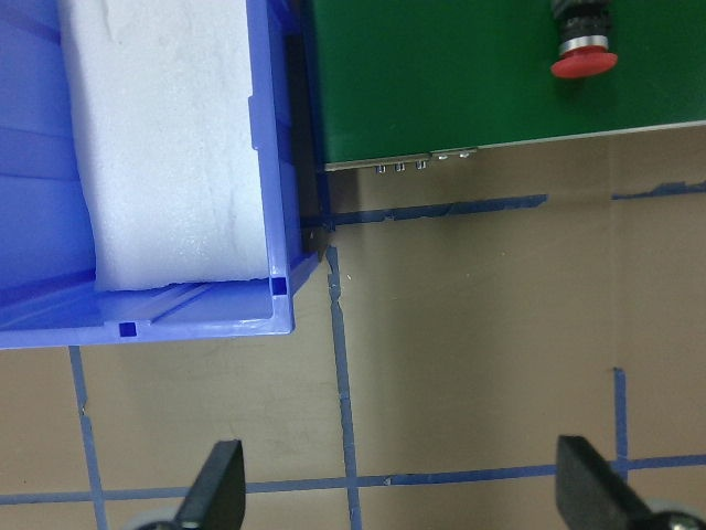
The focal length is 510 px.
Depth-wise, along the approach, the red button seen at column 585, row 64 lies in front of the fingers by 19 centimeters.
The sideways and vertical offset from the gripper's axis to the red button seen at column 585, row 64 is 13 centimeters right and 17 centimeters up.
